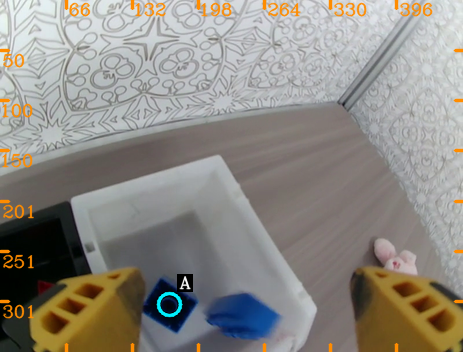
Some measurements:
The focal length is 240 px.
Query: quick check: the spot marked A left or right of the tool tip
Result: left
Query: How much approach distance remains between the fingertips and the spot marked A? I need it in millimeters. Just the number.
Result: 25
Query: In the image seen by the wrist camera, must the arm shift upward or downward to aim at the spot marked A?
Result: down
